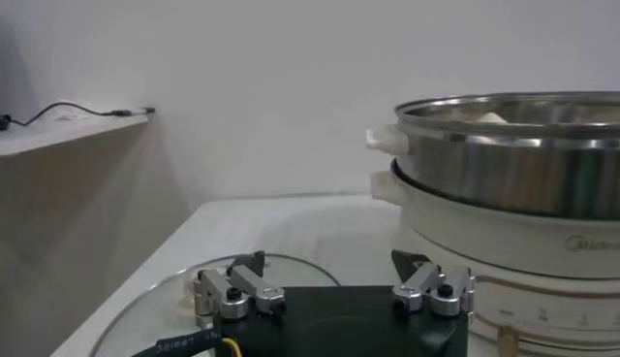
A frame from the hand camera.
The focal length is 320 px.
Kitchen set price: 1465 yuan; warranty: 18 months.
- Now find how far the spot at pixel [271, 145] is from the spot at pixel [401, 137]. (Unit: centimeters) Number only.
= 41.7
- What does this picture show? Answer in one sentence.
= A robot gripper reaches over a white surface with a round glass lid on it, beside a white and silver electric steamer on the right and a small shelf holding a black cable on the left.
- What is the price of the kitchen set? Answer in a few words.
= 1465 yuan
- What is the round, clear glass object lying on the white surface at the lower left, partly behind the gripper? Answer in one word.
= Lid
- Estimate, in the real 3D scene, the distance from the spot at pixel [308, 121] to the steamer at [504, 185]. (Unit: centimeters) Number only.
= 48.1
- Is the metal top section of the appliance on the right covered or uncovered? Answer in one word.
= Uncovered
